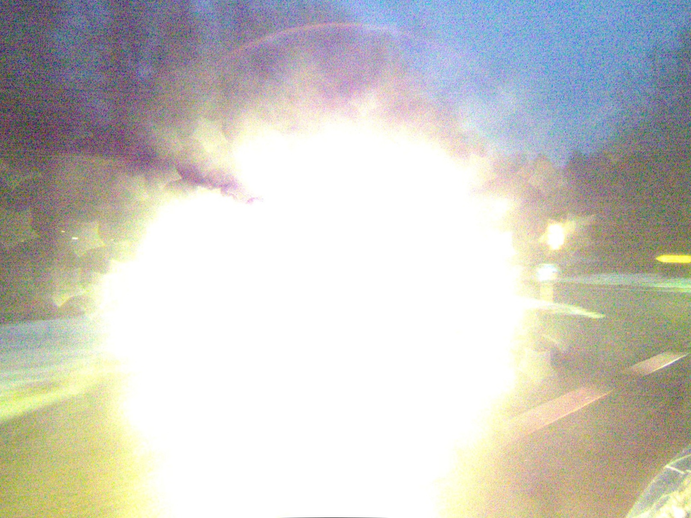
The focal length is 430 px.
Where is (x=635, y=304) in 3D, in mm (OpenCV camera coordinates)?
(9102, 1353, 13719)

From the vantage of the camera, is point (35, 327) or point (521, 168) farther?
point (521, 168)

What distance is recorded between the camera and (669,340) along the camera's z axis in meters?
7.59

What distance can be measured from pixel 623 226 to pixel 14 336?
3422cm

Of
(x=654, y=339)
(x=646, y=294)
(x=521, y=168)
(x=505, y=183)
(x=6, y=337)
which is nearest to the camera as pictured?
(x=6, y=337)

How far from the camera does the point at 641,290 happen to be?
63.7 ft

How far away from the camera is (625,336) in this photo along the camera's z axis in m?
8.12

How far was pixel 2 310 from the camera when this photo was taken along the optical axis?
11068 millimetres

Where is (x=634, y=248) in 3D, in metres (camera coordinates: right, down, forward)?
(19.23, -0.67, 28.99)

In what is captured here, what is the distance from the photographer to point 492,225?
5592 cm

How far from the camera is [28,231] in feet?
43.5

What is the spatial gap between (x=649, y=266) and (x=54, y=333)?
3289 cm

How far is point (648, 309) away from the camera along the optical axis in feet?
39.2

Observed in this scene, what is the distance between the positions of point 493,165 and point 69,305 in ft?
168

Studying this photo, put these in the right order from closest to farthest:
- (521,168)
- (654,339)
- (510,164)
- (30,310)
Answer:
(654,339) → (30,310) → (521,168) → (510,164)

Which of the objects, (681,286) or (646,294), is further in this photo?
(681,286)

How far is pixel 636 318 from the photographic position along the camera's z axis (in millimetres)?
10306

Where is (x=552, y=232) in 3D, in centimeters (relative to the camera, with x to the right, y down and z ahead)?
(1310, -162, 2745)

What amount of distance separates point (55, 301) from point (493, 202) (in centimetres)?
4864

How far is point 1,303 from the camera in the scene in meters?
11.4

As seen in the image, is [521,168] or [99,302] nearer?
[99,302]

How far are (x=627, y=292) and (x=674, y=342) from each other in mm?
12818

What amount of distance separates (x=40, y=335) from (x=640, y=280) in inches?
995
